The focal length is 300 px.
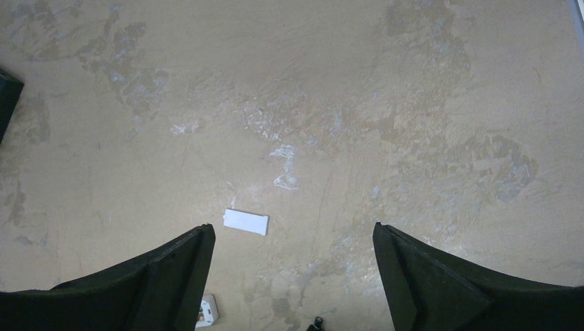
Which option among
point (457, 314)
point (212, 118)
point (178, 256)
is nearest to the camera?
point (457, 314)

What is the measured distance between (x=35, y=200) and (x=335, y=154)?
0.49 meters

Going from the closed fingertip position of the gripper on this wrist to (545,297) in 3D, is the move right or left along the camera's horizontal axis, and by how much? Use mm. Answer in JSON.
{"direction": "right", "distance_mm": 41}

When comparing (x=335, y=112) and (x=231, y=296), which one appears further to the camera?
(x=231, y=296)

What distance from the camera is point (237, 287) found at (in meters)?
0.41

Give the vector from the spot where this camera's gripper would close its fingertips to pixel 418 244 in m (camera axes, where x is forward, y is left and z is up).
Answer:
(-0.042, -0.045, 0.000)

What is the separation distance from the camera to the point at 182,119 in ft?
1.39

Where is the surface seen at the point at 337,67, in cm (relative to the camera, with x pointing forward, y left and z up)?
(37.4, -5.0, 12.7)

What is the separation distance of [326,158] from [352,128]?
4.9 cm

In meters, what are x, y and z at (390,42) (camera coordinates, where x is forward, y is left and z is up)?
(0.360, -0.112, 0.154)

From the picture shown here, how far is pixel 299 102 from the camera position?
15.18 inches

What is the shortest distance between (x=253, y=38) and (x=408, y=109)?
0.22m

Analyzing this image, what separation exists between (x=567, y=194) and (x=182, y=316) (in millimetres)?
402

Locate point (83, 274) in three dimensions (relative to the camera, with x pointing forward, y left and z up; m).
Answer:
(0.466, 0.338, -0.165)

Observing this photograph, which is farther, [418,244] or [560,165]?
[560,165]

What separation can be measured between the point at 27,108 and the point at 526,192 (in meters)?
0.73

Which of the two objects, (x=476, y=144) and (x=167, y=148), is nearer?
(x=476, y=144)

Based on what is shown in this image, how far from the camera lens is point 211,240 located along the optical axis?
0.464ft

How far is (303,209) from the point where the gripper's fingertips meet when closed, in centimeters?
24.1

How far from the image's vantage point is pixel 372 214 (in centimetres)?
36.9

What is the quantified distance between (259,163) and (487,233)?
11.28 inches

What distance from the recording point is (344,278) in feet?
1.24

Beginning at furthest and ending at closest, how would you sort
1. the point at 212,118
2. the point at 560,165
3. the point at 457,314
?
1. the point at 212,118
2. the point at 560,165
3. the point at 457,314

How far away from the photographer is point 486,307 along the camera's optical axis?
0.06 meters

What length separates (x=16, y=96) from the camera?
482 millimetres

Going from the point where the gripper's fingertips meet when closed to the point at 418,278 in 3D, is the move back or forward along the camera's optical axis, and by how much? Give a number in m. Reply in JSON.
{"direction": "back", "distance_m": 0.054}

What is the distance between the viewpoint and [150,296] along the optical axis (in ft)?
0.27
